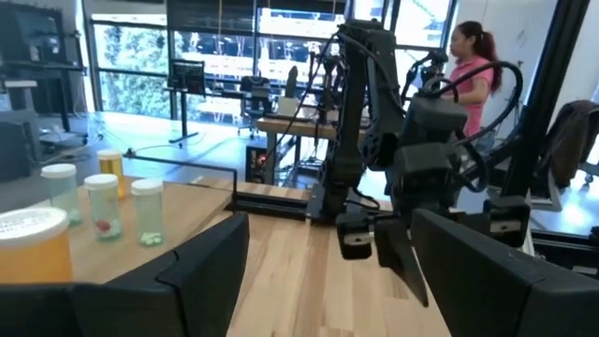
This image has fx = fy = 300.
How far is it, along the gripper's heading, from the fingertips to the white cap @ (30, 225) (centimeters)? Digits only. 6.7
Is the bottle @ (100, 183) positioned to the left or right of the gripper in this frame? left
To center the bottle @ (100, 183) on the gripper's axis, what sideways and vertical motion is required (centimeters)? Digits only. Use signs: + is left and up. [+19.6, -5.0]
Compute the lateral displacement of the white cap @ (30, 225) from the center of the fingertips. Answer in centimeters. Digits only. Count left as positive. +18.0
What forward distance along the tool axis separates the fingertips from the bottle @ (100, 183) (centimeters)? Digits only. 15.8
